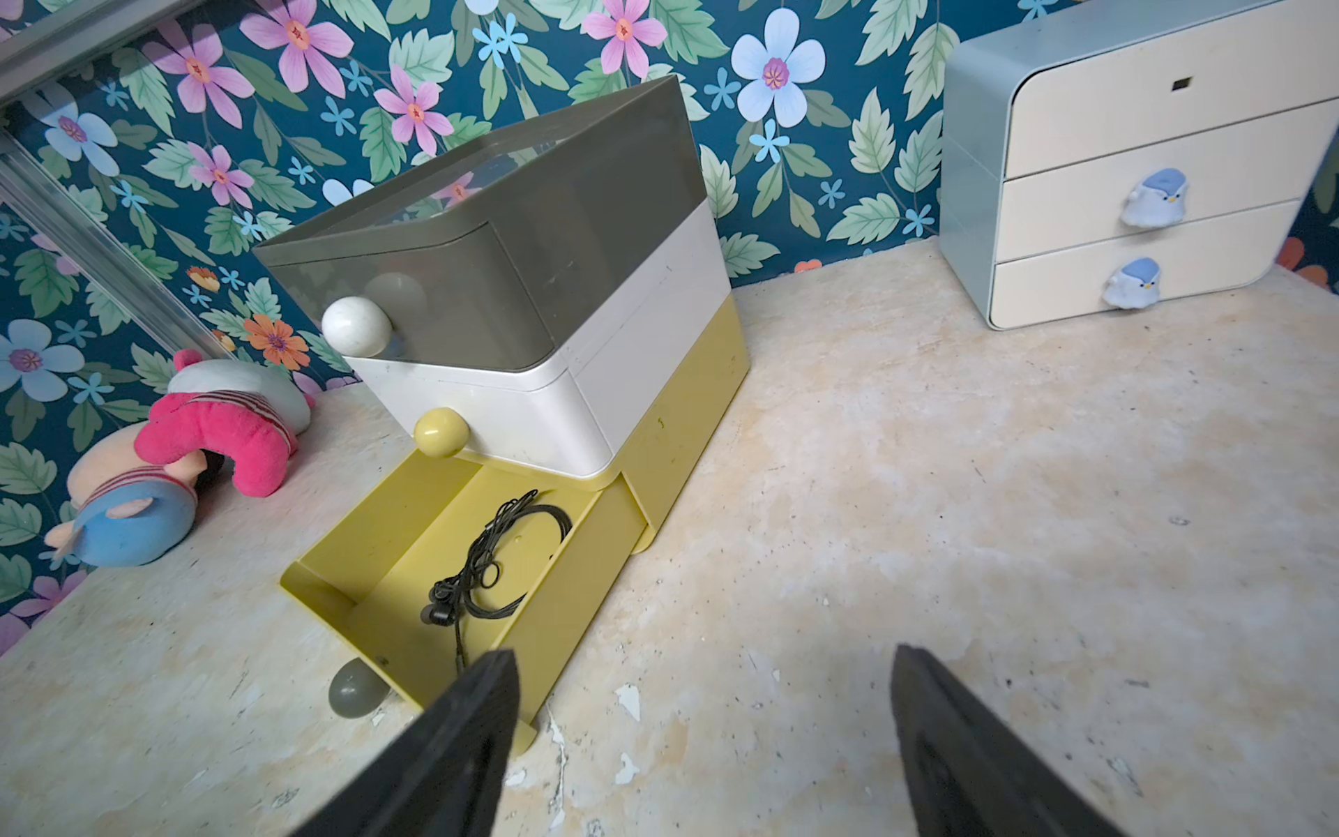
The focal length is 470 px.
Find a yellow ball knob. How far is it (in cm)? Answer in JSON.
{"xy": [439, 431], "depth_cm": 27.3}
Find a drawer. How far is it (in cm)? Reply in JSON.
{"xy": [1215, 254], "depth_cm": 31.7}
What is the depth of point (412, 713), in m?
0.278
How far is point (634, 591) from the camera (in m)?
0.292
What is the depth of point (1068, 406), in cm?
29.9
